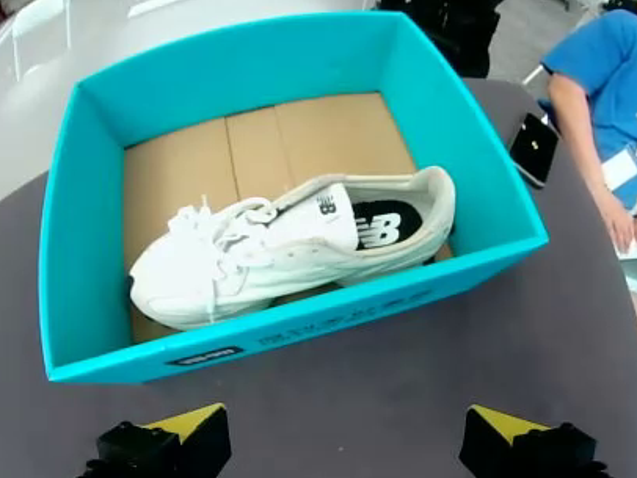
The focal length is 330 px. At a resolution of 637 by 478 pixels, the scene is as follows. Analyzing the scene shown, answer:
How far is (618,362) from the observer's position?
296mm

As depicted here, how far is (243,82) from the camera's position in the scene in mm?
358

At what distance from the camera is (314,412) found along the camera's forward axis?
10.90 inches

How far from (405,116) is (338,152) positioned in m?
0.095

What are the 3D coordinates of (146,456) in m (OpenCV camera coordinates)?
(-0.042, 0.048, 0.056)

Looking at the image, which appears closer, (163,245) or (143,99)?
(163,245)

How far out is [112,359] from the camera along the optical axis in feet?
0.527

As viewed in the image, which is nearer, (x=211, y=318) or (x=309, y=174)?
(x=211, y=318)

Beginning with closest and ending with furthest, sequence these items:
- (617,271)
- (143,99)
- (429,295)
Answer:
1. (429,295)
2. (143,99)
3. (617,271)

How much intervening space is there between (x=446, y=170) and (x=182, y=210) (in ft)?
0.841

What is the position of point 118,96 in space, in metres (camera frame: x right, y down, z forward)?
(-0.227, -0.170, 0.301)

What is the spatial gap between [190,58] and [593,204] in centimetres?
59.9

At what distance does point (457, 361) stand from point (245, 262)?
0.758ft

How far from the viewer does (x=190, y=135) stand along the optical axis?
38.6 cm

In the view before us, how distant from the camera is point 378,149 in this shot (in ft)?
1.275

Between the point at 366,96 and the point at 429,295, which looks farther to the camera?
the point at 366,96

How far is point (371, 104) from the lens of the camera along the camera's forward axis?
419 millimetres

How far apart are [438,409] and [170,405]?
0.884ft

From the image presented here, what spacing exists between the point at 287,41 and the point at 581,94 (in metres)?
0.644

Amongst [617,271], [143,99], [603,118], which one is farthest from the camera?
[603,118]

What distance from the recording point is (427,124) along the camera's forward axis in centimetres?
33.3

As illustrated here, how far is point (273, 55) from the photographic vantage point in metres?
0.334

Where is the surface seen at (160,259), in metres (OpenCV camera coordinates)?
(-0.131, 0.013, 0.253)
